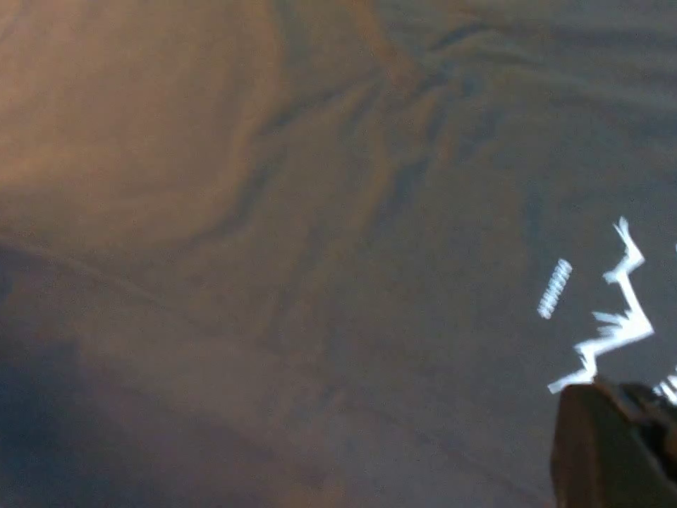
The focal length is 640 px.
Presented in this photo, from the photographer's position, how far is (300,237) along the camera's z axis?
0.354m

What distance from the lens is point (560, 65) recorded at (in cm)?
34.7

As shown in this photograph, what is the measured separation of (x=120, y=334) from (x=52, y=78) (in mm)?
190

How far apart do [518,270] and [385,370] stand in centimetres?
8.3

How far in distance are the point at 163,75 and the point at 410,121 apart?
16.5 centimetres

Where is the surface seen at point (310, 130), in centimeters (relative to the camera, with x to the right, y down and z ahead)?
(-1.6, -7.2, 37.5)

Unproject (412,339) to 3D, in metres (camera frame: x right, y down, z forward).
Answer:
(0.037, 0.043, 0.318)

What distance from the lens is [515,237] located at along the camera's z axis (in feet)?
1.057

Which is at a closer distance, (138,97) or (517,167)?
(517,167)

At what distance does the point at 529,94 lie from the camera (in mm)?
346

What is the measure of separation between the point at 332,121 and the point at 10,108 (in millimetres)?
224

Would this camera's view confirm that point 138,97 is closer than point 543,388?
No

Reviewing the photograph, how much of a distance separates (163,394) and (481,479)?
0.170 m

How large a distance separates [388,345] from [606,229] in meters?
0.123

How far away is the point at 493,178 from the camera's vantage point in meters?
0.336

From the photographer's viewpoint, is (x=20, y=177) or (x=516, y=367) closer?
(x=516, y=367)

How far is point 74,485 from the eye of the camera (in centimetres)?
34.0

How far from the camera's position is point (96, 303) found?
374mm

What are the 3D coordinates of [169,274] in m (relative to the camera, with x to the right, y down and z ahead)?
(-0.095, 0.012, 0.367)

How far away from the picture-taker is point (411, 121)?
359 mm

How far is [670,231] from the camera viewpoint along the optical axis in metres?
0.303
